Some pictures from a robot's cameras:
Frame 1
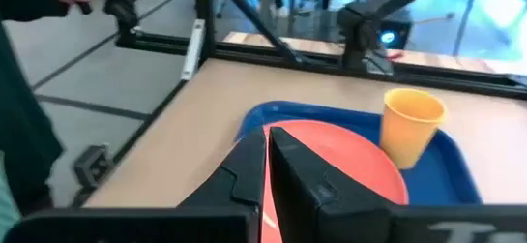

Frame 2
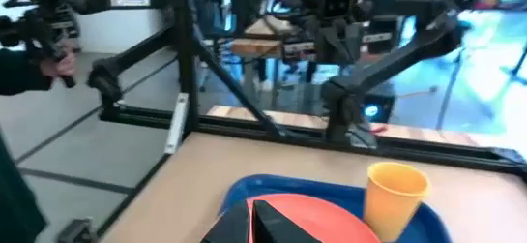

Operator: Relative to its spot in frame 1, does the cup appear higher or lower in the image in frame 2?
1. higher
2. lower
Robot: 2.
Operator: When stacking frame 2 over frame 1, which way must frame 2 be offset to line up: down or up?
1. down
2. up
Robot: 2.
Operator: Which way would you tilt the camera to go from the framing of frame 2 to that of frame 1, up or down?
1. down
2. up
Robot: 1.
